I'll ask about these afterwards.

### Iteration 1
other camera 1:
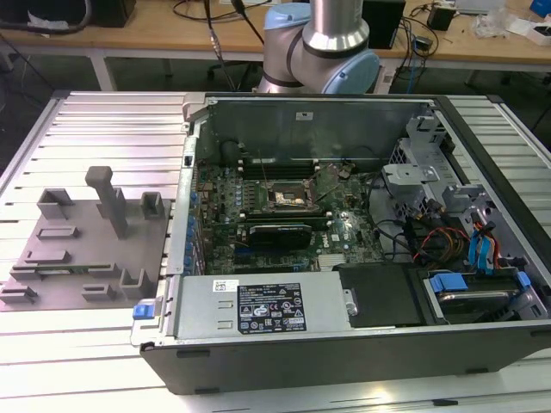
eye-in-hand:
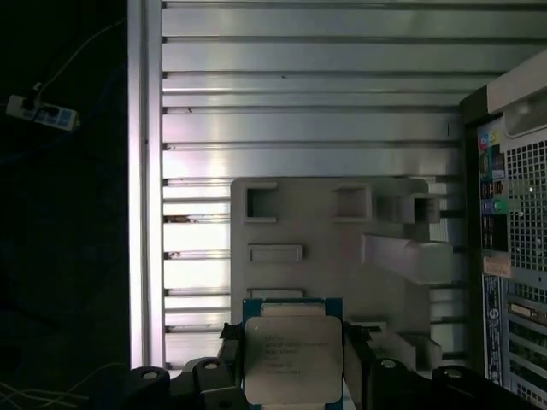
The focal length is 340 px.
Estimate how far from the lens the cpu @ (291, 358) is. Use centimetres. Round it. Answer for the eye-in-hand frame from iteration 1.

Around 14 centimetres.

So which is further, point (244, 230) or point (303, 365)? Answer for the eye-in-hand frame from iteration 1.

Point (244, 230).


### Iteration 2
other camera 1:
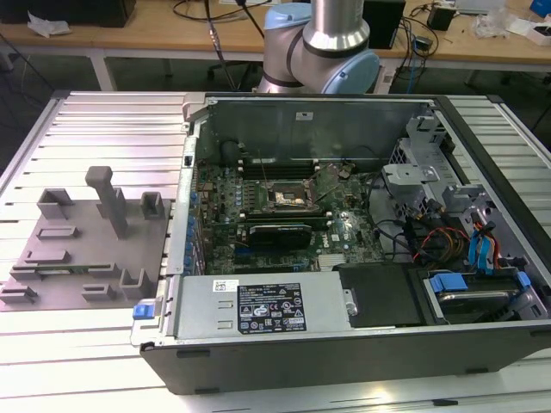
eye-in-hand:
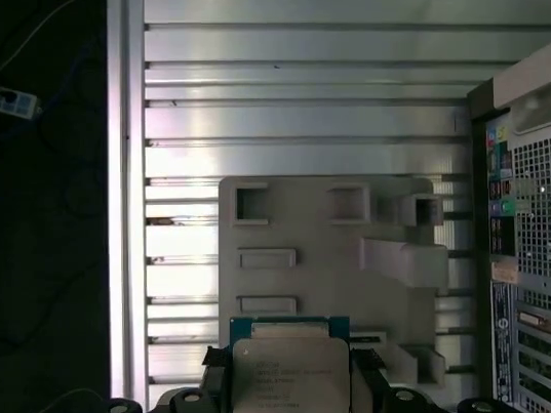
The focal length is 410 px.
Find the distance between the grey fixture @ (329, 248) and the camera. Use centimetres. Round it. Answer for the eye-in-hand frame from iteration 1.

Around 37 centimetres.

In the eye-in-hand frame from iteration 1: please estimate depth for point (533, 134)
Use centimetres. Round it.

Around 29 centimetres.

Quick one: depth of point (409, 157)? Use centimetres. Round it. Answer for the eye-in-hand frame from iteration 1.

Around 38 centimetres.

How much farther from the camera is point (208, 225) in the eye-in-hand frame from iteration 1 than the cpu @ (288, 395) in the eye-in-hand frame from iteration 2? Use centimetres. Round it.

23 centimetres.

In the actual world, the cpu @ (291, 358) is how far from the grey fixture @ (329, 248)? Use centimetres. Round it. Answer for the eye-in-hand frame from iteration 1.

Around 23 centimetres.

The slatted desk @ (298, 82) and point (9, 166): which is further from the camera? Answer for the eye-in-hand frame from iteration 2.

Point (9, 166).

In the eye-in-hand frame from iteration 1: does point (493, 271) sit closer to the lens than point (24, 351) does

Yes.

